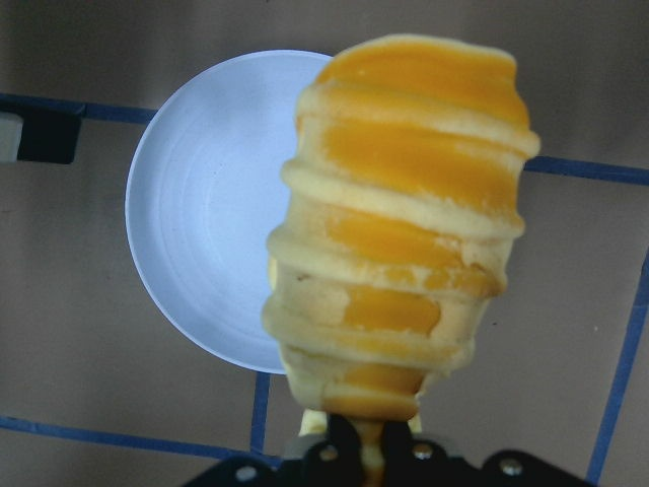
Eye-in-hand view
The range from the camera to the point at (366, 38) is twenty-nine centimetres.
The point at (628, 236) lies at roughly thirty-one centimetres from the camera.
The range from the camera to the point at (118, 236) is thirty-two centimetres.
